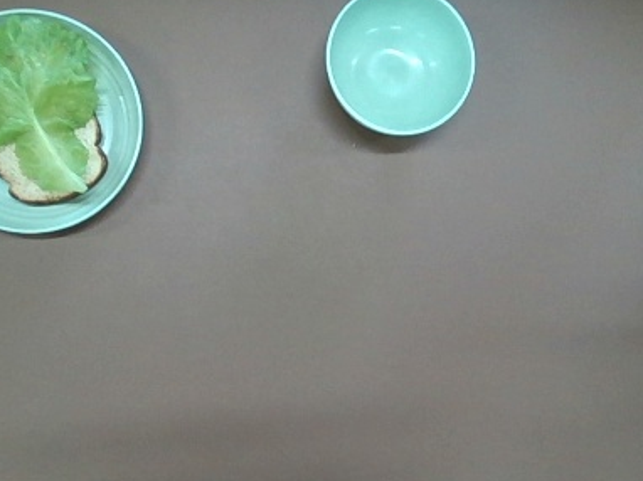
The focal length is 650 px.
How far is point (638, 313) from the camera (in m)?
0.656
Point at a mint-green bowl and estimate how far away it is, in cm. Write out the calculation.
Position in the image: (399, 46)
Edges: (327, 59), (475, 59)
Size in the image = 475 − 327 = 148 px
Physical size ≈ 13.3 cm
Depth = focal length × physical size / size in the image = 650 × 13.3 / 148 = 58.4 cm
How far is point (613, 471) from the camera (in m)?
0.658
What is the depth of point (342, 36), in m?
0.588
